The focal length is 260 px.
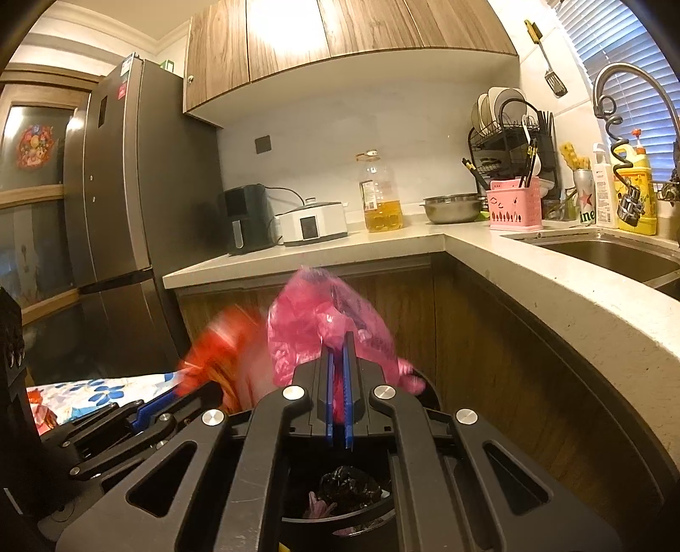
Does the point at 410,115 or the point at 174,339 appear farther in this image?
the point at 410,115

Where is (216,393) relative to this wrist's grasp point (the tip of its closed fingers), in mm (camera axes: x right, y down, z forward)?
(-76, 34, 9)

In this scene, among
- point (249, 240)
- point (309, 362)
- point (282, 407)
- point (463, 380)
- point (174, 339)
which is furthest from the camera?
point (249, 240)

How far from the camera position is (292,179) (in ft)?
4.100

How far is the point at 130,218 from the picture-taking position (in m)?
0.689

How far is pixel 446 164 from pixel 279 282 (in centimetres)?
96.7

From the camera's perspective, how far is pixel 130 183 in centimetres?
67.6

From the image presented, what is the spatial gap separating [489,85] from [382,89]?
605 mm

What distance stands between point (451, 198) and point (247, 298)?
847 millimetres

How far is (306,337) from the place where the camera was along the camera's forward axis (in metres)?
0.132

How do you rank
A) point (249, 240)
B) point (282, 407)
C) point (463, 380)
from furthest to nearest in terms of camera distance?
point (249, 240) → point (463, 380) → point (282, 407)

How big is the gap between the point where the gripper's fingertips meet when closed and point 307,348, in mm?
17

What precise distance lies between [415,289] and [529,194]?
417 millimetres

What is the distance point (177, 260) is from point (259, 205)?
0.447m

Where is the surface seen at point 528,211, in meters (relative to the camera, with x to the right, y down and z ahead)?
(0.462, -0.163, 0.505)

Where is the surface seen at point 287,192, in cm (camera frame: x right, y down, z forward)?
(-26.0, -43.3, 126.0)

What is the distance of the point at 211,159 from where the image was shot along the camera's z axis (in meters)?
1.184

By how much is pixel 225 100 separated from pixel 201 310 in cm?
93.3

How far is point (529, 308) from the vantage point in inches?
9.27

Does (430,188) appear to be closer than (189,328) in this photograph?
No

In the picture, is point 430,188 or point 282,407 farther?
point 430,188

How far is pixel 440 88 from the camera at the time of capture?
3.322 ft

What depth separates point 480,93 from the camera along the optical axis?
976mm

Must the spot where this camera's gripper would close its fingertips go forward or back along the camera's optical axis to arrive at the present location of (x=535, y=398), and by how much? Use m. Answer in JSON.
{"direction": "forward", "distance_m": 0.114}

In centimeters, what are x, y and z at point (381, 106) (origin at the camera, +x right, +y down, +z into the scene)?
(21.5, -85.7, 109.7)

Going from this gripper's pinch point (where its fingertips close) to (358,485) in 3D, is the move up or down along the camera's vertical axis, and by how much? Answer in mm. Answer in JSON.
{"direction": "down", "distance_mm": 295}

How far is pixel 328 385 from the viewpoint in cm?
9.1
